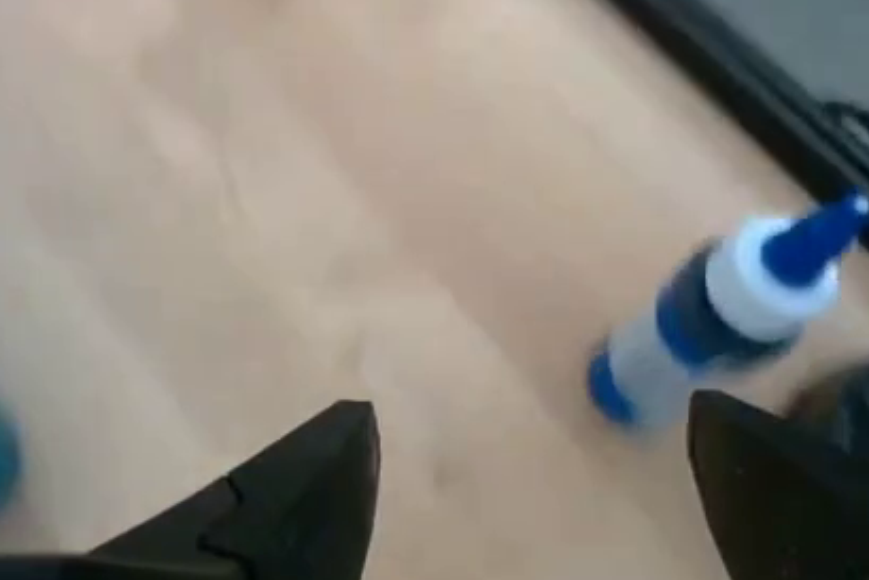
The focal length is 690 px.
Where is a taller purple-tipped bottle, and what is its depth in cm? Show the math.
Position in the image: (738, 302)
Opposite edges: (699, 253), (768, 358)
Apparent size = sqrt((768 - 699)^2 + (358 - 253)^2) = 126 px
Actual size ≈ 3.2 cm
Distance = focal length * actual size / apparent size = 690 * 3.2 / 126 = 17.5 cm
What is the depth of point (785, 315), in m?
0.162
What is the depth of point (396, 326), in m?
0.244
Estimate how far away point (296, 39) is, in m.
0.290
